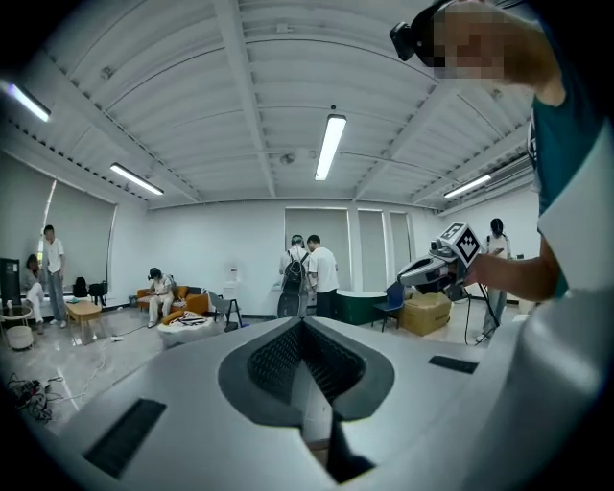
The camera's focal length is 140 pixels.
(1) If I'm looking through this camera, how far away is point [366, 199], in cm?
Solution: 353
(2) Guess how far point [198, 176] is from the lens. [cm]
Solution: 248
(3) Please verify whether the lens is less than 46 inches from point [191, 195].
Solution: no
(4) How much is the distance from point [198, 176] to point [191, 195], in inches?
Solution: 25
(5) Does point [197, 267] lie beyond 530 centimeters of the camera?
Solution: no
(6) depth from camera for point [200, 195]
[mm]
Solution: 3154
